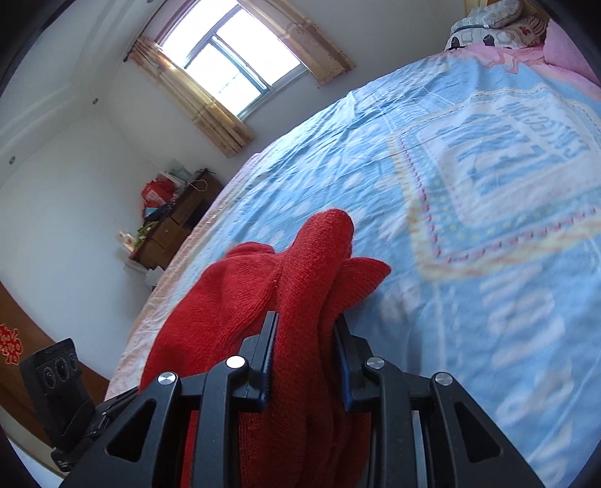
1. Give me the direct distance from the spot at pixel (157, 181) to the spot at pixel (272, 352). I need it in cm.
265
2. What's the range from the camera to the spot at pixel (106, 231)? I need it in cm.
165
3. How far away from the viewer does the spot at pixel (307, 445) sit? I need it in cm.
8
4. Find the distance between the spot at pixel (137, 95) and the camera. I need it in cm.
160
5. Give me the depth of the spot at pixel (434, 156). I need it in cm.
19
